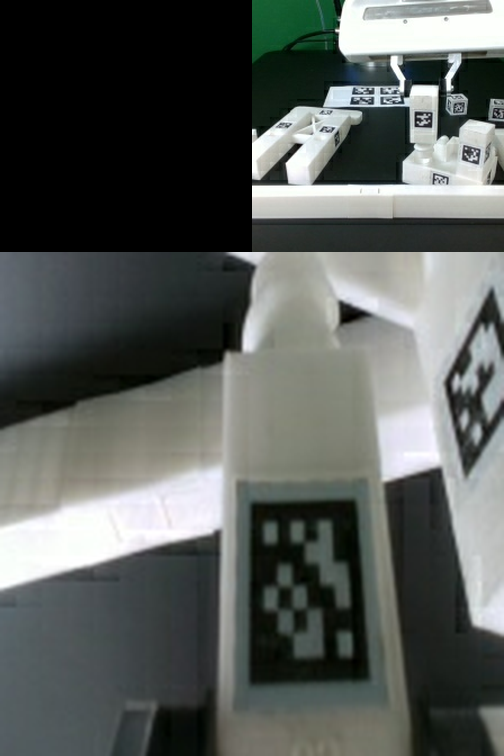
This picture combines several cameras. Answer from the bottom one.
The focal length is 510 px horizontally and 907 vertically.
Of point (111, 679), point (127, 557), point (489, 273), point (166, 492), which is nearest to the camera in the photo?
point (489, 273)

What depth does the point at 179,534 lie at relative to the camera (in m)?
0.199

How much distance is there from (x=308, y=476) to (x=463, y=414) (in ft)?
0.217

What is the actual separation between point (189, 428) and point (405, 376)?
0.262 ft

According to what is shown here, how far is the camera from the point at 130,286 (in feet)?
0.599

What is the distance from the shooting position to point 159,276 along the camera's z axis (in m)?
0.181

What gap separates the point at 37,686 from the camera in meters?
0.307

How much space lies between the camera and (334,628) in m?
0.075

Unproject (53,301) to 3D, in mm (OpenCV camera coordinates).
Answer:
(-71, -41, 185)

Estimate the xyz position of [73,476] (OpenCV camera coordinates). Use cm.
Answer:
(-6.7, -0.6, 19.6)

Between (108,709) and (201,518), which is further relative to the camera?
(108,709)

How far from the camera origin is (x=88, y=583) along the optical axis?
0.263 m

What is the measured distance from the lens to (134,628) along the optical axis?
0.284m

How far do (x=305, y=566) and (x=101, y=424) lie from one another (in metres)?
0.142

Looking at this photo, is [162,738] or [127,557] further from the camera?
[127,557]

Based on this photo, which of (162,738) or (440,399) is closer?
(162,738)

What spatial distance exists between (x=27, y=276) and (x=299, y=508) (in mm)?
138

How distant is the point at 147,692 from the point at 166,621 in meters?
0.048

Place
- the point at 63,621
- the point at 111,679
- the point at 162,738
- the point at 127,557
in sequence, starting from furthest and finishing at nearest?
the point at 111,679
the point at 63,621
the point at 127,557
the point at 162,738

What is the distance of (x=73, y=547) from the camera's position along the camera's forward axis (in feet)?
0.660

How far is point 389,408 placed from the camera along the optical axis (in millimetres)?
175

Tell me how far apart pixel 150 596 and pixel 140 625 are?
17mm

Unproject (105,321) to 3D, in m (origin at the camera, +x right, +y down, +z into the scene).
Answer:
(-0.054, -0.038, 0.190)
